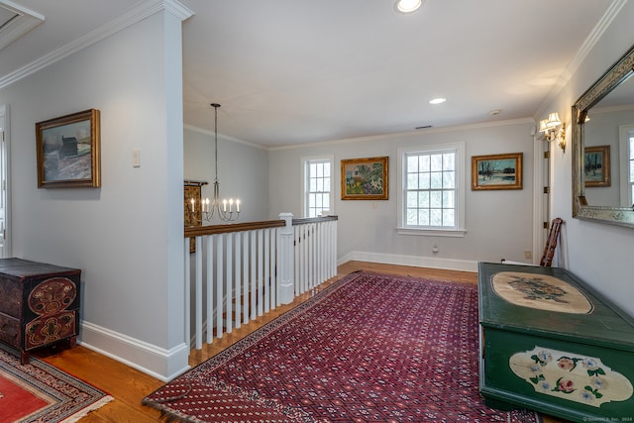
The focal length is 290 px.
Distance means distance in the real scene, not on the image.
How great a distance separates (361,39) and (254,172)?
4411 millimetres

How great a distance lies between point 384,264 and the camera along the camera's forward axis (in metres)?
5.25

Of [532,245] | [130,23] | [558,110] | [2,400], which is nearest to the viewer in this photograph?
[2,400]

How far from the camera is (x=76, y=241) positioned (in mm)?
2291

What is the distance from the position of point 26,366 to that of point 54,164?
4.93 feet

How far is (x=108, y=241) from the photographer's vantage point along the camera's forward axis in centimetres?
209

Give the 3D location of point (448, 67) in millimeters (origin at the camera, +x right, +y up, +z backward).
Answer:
(1232, 1349, -2703)

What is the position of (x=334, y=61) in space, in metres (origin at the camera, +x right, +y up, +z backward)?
(0.16, 1.35, -2.60)

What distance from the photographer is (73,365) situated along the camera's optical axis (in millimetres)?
1974

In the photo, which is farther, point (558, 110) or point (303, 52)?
point (558, 110)

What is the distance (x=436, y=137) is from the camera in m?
5.00

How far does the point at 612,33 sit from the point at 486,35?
29.2 inches

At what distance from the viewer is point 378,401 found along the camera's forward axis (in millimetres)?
1590

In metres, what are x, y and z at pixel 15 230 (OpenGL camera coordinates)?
(-2.93, -0.18, -2.79)

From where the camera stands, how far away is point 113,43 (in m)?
2.04

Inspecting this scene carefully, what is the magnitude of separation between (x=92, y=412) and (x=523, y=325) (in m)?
2.29

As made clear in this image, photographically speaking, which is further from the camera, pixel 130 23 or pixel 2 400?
pixel 130 23

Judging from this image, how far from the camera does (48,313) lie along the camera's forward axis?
2.06 meters

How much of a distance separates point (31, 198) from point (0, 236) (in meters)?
0.95

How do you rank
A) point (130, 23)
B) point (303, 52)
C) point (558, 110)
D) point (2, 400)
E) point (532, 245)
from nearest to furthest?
point (2, 400) → point (130, 23) → point (303, 52) → point (558, 110) → point (532, 245)

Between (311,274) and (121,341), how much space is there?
7.25ft

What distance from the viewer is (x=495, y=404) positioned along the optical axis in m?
1.52
